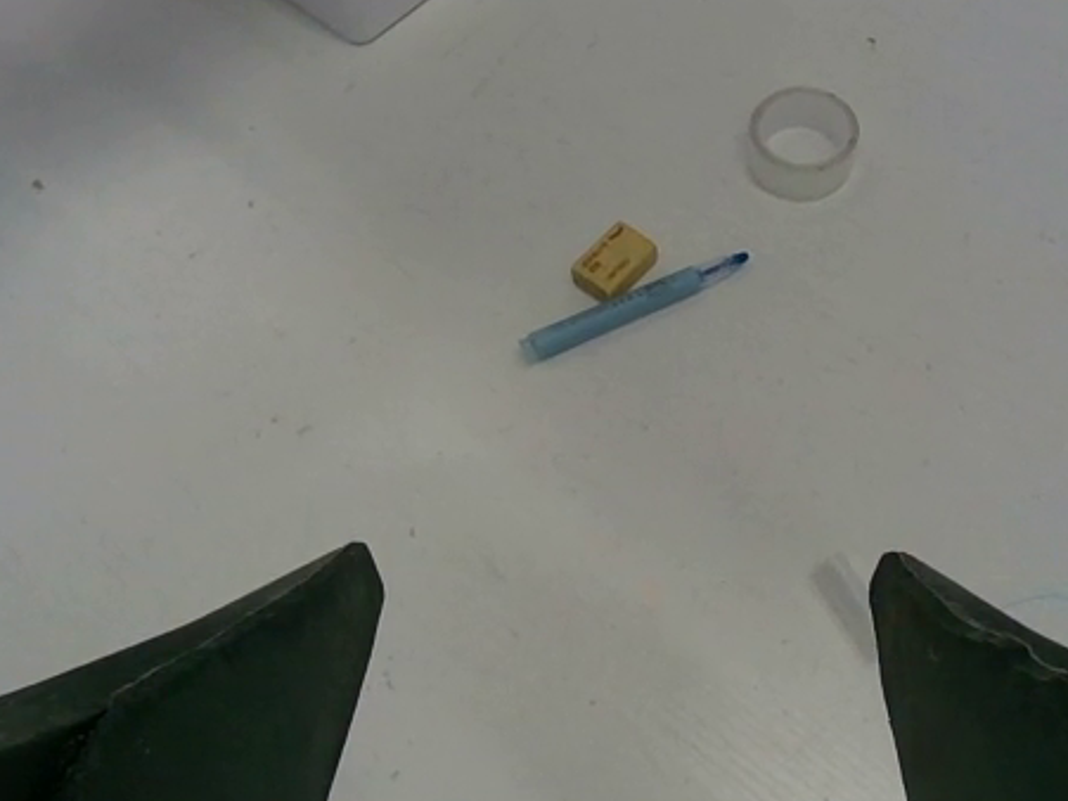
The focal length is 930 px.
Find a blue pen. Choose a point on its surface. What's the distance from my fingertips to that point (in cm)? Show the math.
Where the fingertips would meet: at (622, 575), depth ≈ 14.9 cm
Blue pen: at (543, 344), depth ≈ 38.2 cm
Forward = object depth − fingertip depth = 38.2 − 14.9 = 23.3 cm
Right of the fingertips ≈ -4.2 cm
Down from the fingertips ≈ -6.9 cm
Total distance = √(forward² + right² + down²) = √(23.3² + (-4.2)² + (-6.9)²) = 24.7 cm
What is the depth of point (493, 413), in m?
0.378
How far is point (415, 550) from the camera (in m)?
0.354
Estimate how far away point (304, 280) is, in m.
0.408
